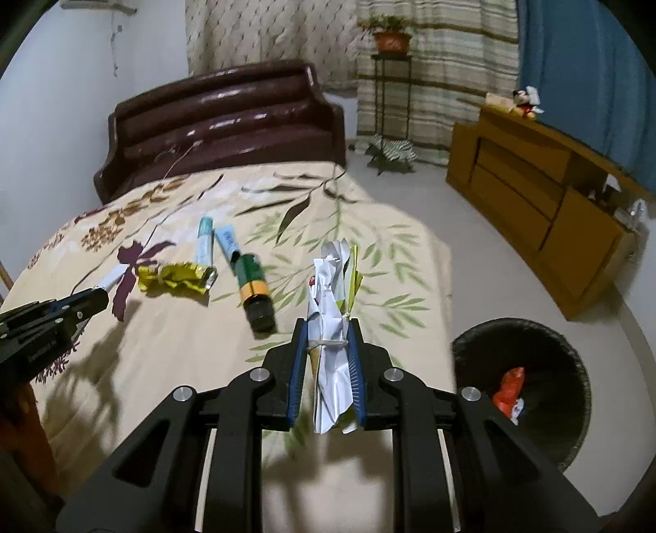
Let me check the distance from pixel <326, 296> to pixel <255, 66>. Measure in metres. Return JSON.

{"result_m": 2.345}

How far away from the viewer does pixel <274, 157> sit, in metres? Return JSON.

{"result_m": 1.599}

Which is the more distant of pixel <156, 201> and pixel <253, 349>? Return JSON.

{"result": "pixel <156, 201>"}

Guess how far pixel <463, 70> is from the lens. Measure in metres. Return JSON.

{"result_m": 1.309}

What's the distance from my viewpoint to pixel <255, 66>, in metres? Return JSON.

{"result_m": 1.601}

